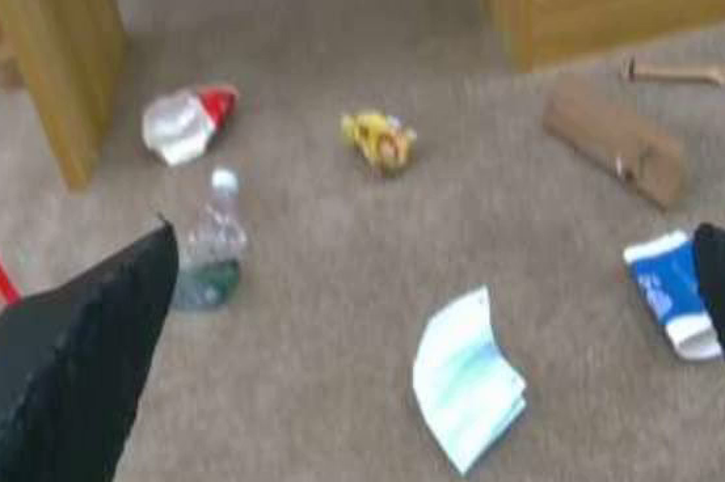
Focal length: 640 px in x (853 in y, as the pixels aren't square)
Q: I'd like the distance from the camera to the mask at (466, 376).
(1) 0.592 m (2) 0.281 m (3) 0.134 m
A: 1
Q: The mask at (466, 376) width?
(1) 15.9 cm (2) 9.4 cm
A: 2
